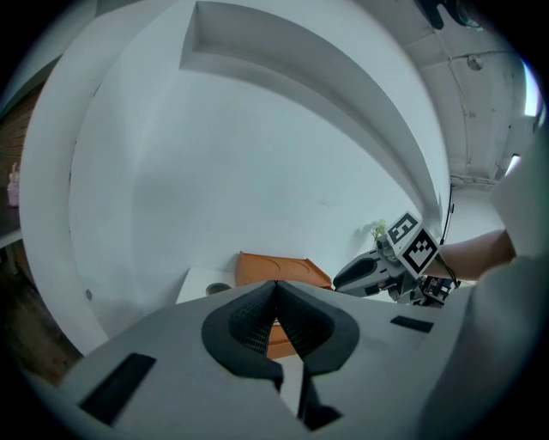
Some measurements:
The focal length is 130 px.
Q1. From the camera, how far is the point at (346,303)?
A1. 65 mm

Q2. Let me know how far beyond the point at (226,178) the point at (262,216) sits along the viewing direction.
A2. 56 mm

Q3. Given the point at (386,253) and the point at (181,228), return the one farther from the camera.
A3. the point at (181,228)

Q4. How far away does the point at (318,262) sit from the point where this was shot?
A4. 506 mm

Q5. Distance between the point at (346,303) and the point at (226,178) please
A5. 356 mm

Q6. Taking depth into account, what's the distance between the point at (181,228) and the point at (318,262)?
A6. 503 mm

